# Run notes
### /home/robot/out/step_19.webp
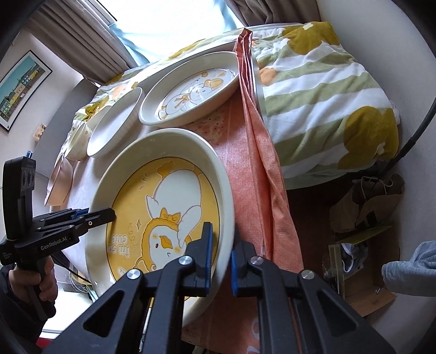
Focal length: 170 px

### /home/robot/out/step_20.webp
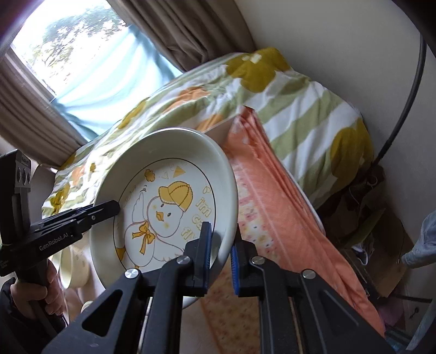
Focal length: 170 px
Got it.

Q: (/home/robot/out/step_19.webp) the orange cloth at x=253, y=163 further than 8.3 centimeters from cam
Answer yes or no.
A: yes
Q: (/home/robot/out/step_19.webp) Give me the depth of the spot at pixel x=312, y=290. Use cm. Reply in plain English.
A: Approximately 5.4 centimeters.
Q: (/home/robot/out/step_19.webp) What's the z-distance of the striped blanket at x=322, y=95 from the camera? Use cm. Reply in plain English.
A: Approximately 33.3 centimeters.
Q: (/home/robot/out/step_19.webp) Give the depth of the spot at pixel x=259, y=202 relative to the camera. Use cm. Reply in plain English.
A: It's about 10.0 centimeters away.
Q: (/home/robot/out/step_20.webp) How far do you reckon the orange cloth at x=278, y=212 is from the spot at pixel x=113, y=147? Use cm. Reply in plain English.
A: About 98.2 centimeters apart.
